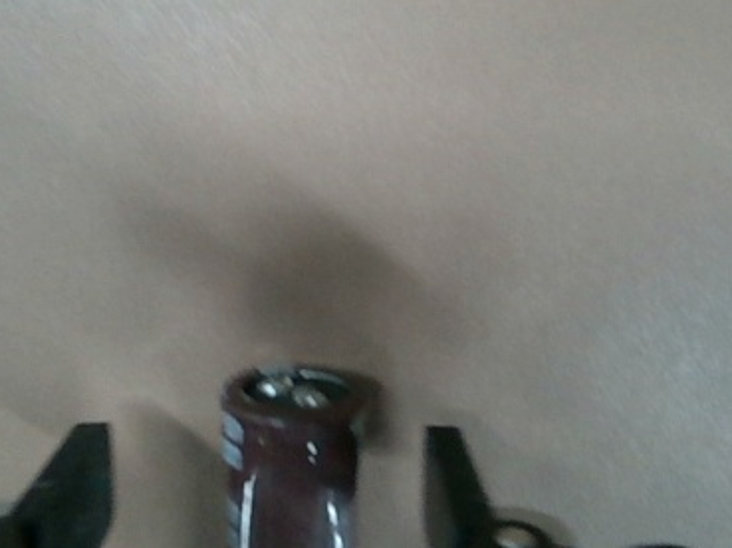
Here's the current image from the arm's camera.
(1) In 3D, how far are the fingertips from the capacitor at 290,513?
Solution: 2.5 cm.
